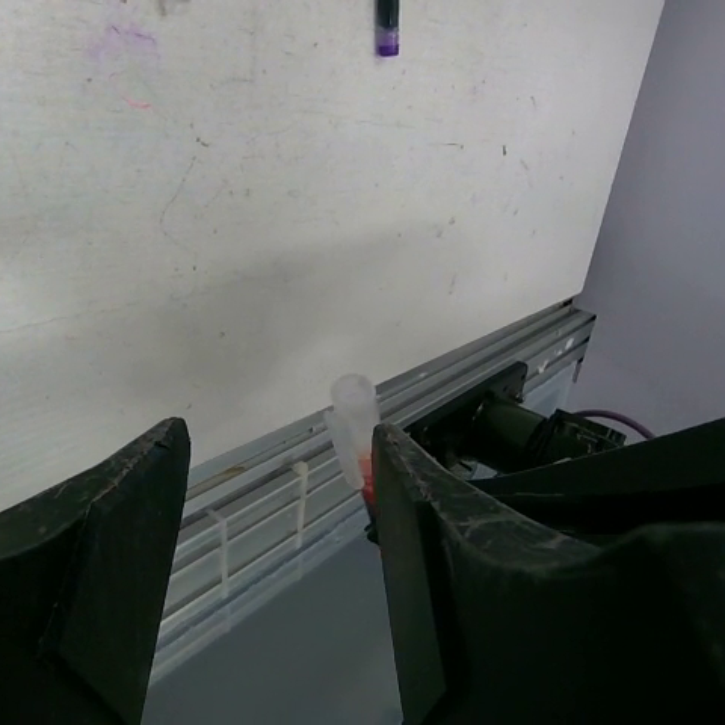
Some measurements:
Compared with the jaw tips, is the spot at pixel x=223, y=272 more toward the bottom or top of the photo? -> The spot at pixel x=223, y=272 is nearer the top of the photo than the jaw tips.
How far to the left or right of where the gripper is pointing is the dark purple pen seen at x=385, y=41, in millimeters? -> It comes to 46 mm right.
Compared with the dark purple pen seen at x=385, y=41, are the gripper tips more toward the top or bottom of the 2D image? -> The gripper tips are closer to the bottom edge than the dark purple pen seen at x=385, y=41.
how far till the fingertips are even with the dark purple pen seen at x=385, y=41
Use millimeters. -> About 223 mm along the axis.
